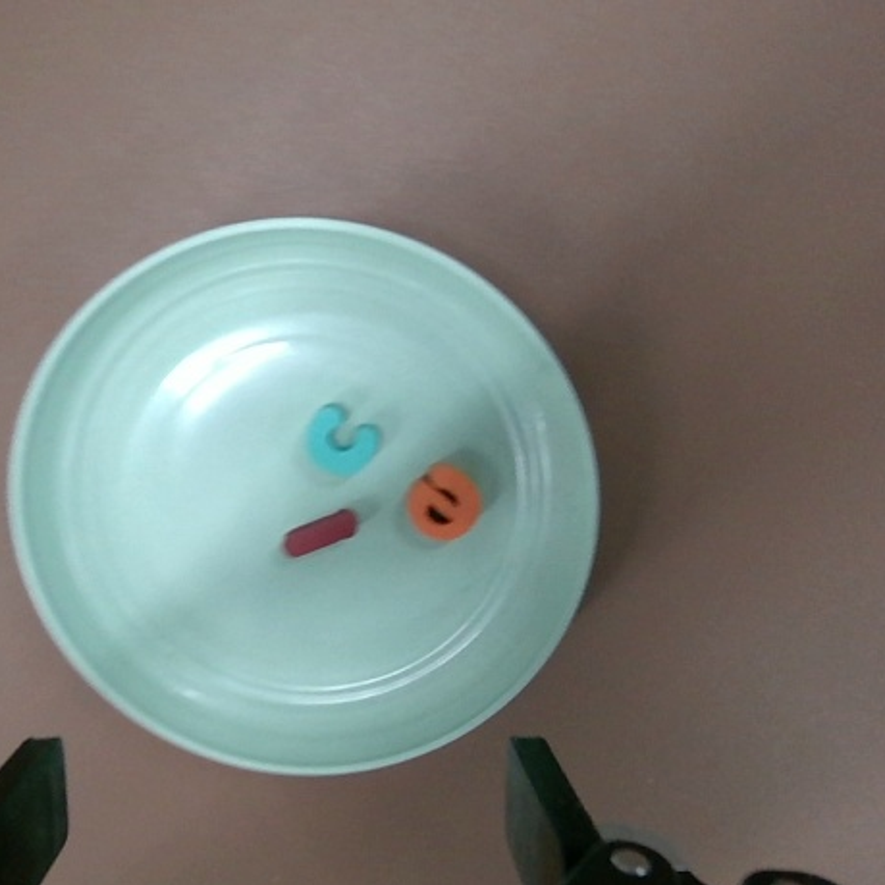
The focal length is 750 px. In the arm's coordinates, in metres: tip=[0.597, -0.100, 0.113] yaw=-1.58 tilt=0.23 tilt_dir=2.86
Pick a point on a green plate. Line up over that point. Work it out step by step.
Green plate: pixel (259, 558)
Where the gripper would land: (325, 550)
Error right in the image ≈ -0.024 m
Error up in the image ≈ -0.002 m
Image right, in the arm's axes = (cos(yaw), sin(yaw)) = (cos(-1.58), sin(-1.58)) = (-0.009, -1.000)
Image up, in the arm's axes = (-sin(yaw), cos(yaw)) = (1.000, -0.009)
Move = error right × image right + error up × image up = -0.024 × (-0.009, -1.000) + (-0.002) × (1.000, -0.009) = (-0.002, 0.024) m
Target = tip + move = (0.597, -0.100) + (-0.002, 0.024) = (0.595, -0.076) m
Distance to move = √((-0.002)² + 0.024²) = 0.024 m
Already lined up (within 0.02 m)? 0.024 ≥ 0.02, so no
